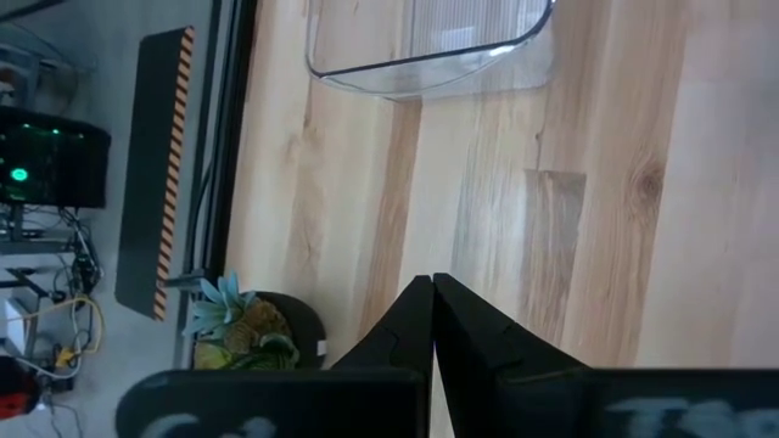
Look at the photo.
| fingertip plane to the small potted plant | 0.152 m |
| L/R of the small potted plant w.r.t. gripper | left |
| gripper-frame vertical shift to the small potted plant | down by 0.119 m |
